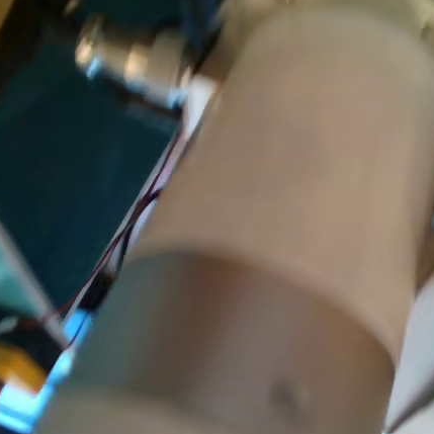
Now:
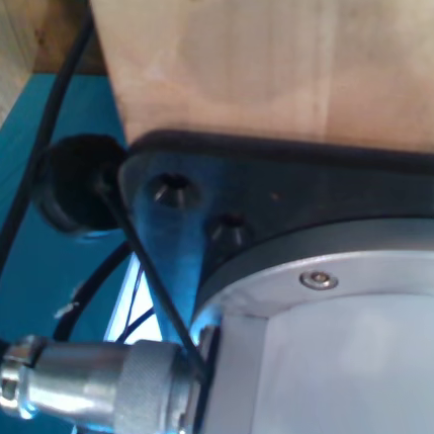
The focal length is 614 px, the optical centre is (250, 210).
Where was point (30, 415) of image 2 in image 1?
[92, 76]
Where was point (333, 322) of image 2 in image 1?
[285, 30]
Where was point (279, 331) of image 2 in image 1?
[253, 39]
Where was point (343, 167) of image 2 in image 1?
out of view
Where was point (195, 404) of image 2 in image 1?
[193, 71]
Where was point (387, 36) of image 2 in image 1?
out of view
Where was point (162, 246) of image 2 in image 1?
out of view
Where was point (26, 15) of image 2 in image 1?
out of view
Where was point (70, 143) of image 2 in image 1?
out of view
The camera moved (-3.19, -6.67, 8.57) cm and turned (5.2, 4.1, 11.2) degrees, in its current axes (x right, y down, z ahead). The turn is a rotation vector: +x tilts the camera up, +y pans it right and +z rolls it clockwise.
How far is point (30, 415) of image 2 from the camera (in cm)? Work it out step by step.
Match in image 1: (92, 76)
Lens distortion: small
Without the rotation = (92, 76) rotated by (-5.2, -4.1, -11.2) degrees = (29, 168)
Parallax in y = 168 - 415 = -247 px
Pixels from centre = 168 - 210 = -42 px
Depth = (focal length · move down - pixels from centre · move ahead) / parallax = (614 · (-6.67) - (-42) · 8.57) / (-247) = (-4095.38 - (-359.94)) / (-247) = -3735.44 / (-247) = 15.1 cm
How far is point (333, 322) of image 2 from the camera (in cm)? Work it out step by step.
Match in image 1: (285, 30)
Lens distortion: small
Without the rotation = (285, 30) rotated by (-5.2, -4.1, -11.2) degrees = (211, 90)
Parallax in y = 90 - 322 = -232 px
Pixels from centre = 90 - 210 = -120 px
Depth = (focal length · move down - pixels from centre · move ahead) / parallax = (614 · (-6.67) - (-120) · 8.57) / (-232) = (-4095.38 - (-1028.4)) / (-232) = -3066.98 / (-232) = 13.2 cm
